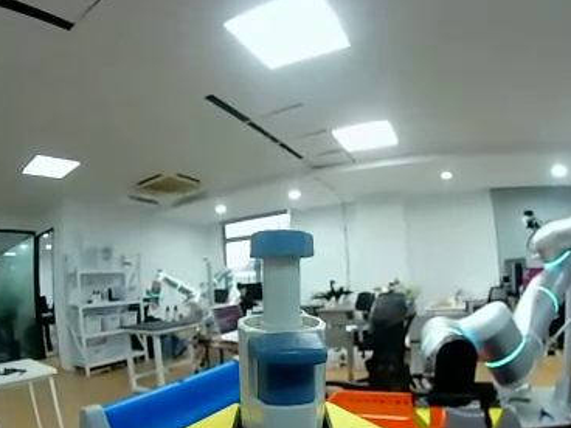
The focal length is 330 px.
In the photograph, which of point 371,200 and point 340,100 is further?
point 371,200

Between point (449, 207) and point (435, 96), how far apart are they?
302.2 cm

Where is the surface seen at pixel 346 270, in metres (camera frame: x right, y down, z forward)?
(1.053, 0.953, 5.523)

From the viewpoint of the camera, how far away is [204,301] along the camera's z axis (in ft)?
9.53

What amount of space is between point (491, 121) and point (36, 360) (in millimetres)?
7484

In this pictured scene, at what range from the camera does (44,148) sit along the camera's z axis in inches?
106.22

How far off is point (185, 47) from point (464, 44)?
185.6cm

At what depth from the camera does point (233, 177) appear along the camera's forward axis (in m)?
4.56

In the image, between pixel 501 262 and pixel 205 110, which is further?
pixel 501 262

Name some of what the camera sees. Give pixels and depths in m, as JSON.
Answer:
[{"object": "pipette", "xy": [283, 424], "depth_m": 0.069}]

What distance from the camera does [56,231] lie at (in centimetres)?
421.4

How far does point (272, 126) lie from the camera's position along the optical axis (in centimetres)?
316.1

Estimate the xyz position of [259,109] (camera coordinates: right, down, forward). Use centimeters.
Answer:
(-21.9, -94.0, 282.8)

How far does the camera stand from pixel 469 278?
15.551 ft

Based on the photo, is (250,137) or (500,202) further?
(500,202)

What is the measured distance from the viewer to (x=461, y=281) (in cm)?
478.3

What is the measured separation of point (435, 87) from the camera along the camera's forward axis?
8.065 feet

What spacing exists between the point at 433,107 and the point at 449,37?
103.5 cm
